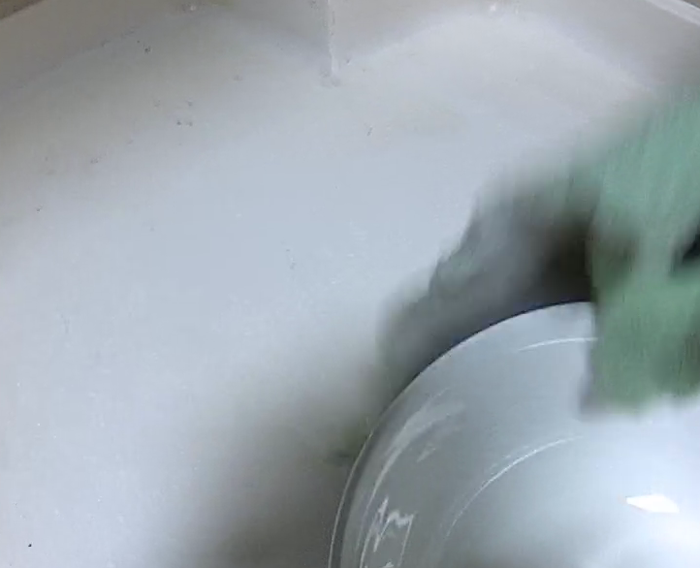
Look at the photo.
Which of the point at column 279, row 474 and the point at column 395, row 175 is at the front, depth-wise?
The point at column 279, row 474

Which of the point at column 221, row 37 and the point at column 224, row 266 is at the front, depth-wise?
The point at column 224, row 266

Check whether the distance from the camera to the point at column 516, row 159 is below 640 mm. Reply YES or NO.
YES

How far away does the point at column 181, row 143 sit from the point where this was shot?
377 mm

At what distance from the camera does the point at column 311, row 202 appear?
339 mm

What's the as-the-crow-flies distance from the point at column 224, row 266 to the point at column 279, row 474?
104 mm

